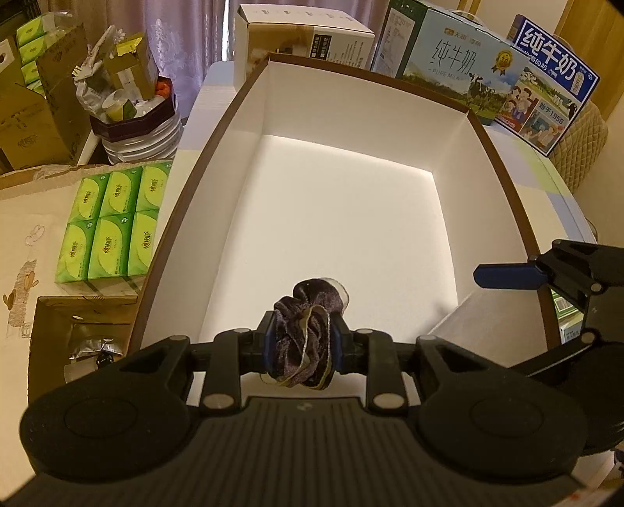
Input: For this image, determine the depth of the surface at (525,80).
Options: 14.7 cm | 40.2 cm | 24.3 cm | 8.9 cm
Output: 40.2 cm
Input: How far from the surface at (525,80) is the surface at (220,135)?
Options: 120.7 cm | 229.5 cm | 63.5 cm
Output: 63.5 cm
Input: which of the surface at (138,329) and the surface at (394,361) does the camera see from farther away
Options: the surface at (138,329) | the surface at (394,361)
Output: the surface at (138,329)
Input: Check if the surface at (220,135) is closer to camera than the surface at (405,27).
Options: Yes | No
Output: Yes
Input: Estimate how far from the lens the surface at (141,250) is.
Options: 41.7 cm | 29.1 cm
Output: 41.7 cm
Input: What's the range from the camera to the surface at (174,282)?
Options: 14.1 cm | 8.2 cm
Output: 14.1 cm
